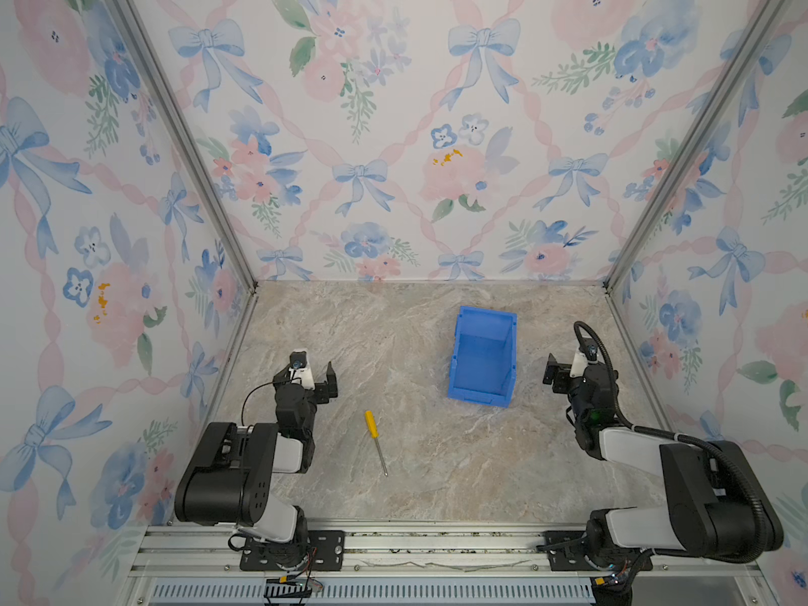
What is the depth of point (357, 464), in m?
0.866
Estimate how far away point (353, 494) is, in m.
0.829
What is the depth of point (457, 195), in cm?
102.4
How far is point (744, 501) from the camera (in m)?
0.445
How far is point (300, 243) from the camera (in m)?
1.145
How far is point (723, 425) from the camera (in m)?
0.826
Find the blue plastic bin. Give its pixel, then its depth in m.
(485, 348), 1.064 m
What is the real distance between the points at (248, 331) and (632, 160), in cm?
112.9
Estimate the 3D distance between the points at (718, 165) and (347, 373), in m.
1.001
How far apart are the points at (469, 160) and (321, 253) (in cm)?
51.6
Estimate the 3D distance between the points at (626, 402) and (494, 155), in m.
0.709
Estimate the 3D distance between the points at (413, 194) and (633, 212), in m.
0.613
